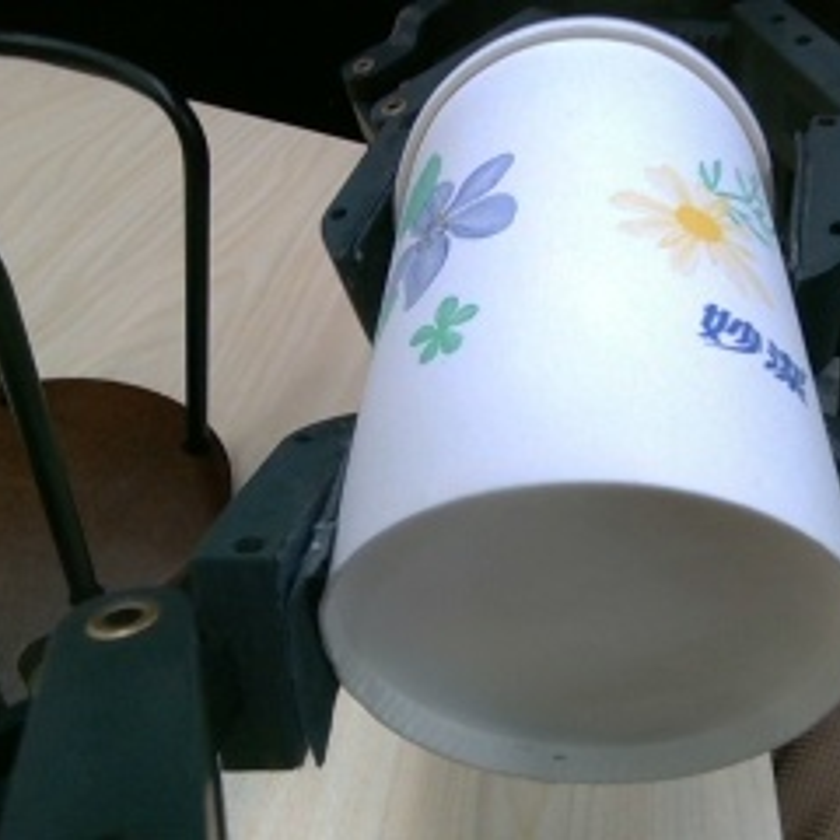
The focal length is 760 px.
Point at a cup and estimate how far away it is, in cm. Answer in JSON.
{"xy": [589, 404], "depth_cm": 6.5}
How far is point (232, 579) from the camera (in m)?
0.07
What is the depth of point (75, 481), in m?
0.23
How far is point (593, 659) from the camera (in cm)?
7.7
